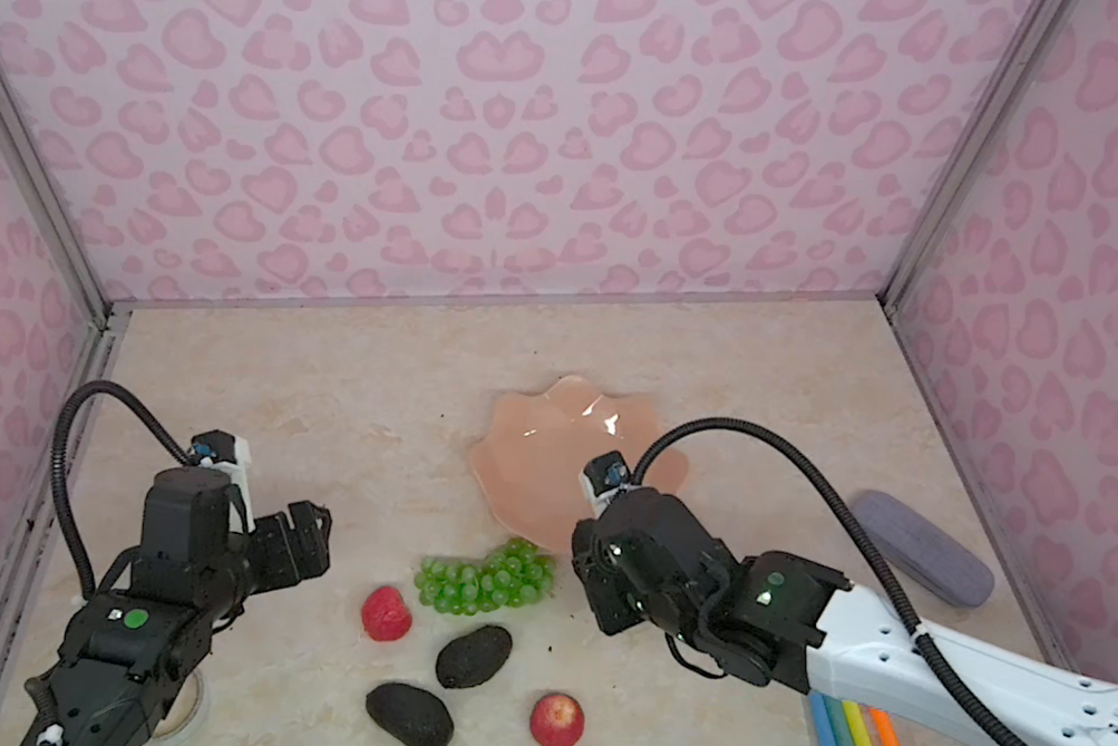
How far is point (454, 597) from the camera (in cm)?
90.2
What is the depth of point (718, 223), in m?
1.167
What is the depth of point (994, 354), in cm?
106.6
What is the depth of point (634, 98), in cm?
102.8
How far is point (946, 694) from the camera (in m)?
0.469
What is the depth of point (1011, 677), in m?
0.475
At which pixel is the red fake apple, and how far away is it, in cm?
(556, 720), 81.2 cm
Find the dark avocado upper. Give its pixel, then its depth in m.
(468, 659), 0.849 m
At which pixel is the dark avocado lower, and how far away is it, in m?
(417, 719), 0.807 m
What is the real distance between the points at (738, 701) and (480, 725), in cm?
27.0
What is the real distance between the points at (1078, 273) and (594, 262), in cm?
57.1
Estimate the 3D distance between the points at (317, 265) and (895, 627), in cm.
90.6
